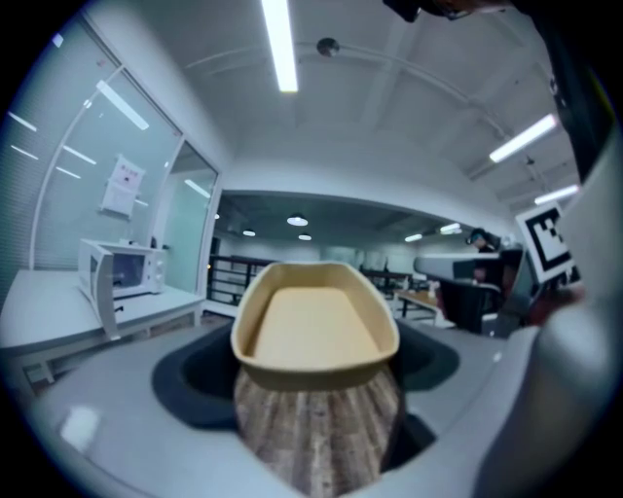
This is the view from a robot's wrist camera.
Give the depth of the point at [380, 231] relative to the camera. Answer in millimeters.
6382

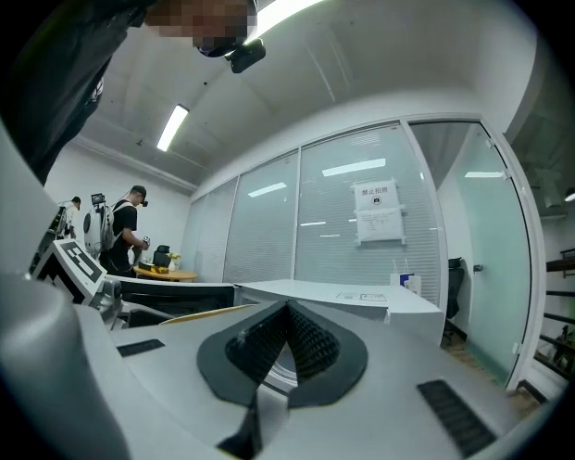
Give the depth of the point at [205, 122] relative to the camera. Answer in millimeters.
2240

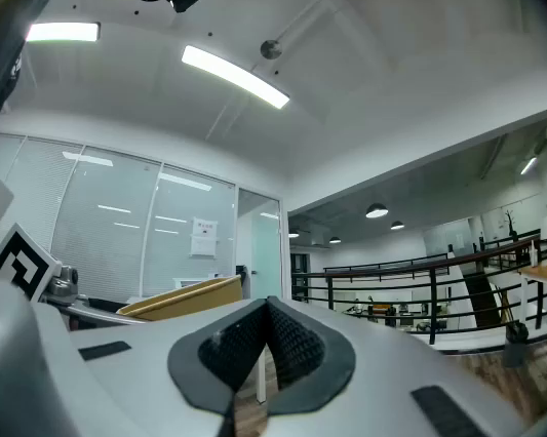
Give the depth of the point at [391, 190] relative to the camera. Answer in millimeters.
4301

